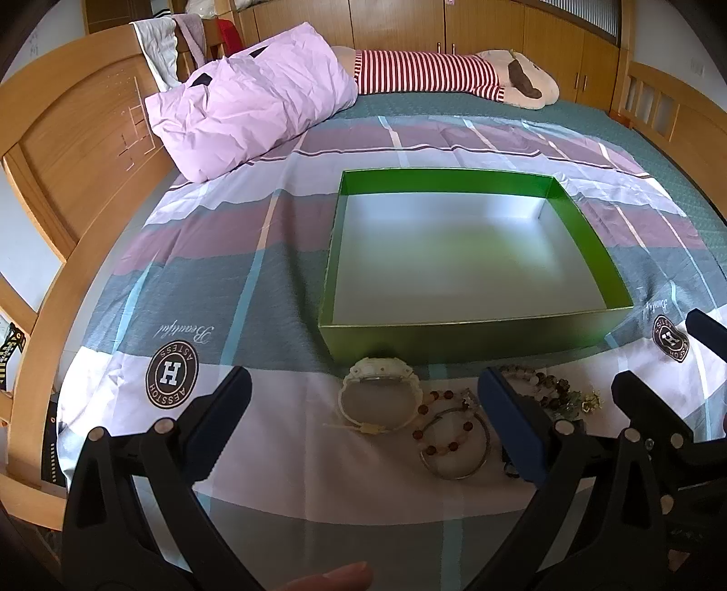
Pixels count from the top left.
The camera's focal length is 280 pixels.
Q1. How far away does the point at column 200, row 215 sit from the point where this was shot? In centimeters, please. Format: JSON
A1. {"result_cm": 39.9}

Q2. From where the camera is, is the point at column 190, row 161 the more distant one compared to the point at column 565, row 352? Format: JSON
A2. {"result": true}

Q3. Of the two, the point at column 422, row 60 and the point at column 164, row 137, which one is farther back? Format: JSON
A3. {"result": "point at column 422, row 60"}

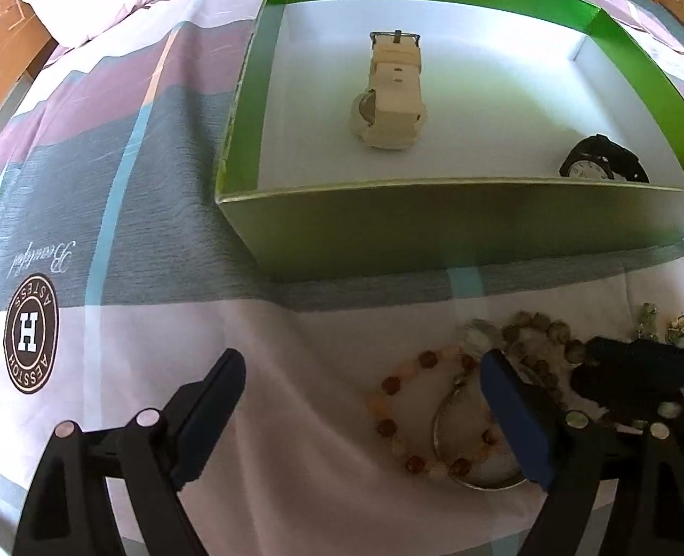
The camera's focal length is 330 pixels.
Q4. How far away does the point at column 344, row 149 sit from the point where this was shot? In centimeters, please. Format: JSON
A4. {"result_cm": 16.9}

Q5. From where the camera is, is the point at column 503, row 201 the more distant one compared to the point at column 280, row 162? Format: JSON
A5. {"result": false}

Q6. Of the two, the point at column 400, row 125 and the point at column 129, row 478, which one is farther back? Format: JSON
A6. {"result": "point at column 400, row 125"}

